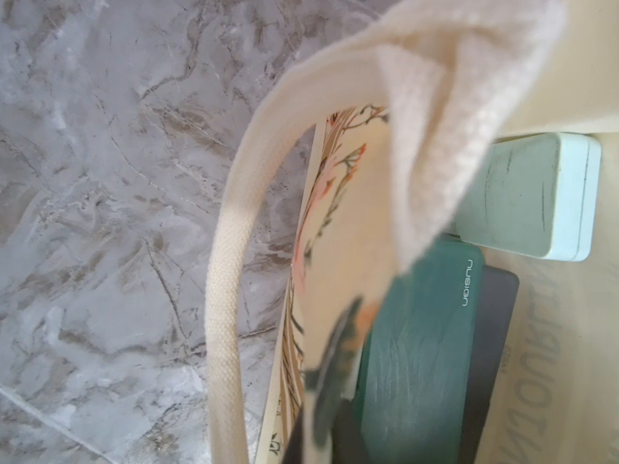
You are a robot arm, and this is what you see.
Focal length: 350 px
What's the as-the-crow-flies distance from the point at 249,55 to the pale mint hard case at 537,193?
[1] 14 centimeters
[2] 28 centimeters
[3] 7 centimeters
2
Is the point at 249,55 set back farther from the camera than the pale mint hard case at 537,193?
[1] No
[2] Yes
2
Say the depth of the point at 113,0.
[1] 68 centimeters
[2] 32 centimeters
2
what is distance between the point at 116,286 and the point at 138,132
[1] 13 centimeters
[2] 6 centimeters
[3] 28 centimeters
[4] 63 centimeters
1
